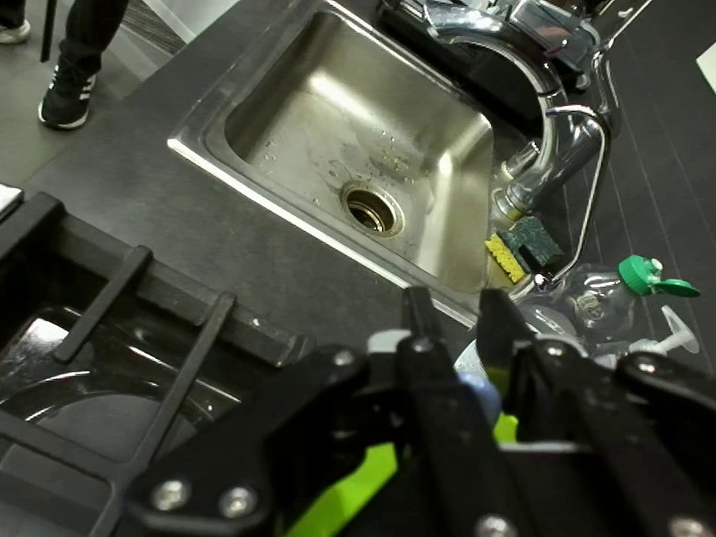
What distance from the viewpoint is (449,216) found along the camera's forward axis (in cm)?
89.2

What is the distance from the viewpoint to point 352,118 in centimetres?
97.5

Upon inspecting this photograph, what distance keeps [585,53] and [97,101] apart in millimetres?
1422

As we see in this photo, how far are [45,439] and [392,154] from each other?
2.654 ft

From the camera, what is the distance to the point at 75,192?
448 millimetres

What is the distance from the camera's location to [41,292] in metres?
0.338

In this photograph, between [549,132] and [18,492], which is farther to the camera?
[549,132]

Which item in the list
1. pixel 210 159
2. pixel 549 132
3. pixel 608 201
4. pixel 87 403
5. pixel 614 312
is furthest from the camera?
pixel 608 201

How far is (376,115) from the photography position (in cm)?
99.1

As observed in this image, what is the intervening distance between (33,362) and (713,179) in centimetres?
72.4

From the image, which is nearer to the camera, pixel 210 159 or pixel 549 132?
pixel 210 159

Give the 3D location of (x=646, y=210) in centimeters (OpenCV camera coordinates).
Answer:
(38.9, -7.8, 73.6)

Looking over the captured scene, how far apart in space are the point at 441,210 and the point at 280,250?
1.500 feet

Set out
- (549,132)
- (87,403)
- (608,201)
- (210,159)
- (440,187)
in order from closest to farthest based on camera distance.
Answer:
(87,403) → (210,159) → (549,132) → (608,201) → (440,187)

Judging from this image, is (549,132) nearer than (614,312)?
No

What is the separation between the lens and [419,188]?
95.8cm

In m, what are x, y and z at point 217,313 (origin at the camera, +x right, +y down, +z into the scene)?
(-0.084, 0.027, 0.329)

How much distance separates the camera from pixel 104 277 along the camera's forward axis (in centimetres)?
33.4

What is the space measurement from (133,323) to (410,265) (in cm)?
32.2

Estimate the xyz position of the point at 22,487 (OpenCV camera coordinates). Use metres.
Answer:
(-0.157, 0.103, 0.258)

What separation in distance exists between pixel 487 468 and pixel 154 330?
320mm

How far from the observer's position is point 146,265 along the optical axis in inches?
13.20

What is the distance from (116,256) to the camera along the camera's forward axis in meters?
0.334
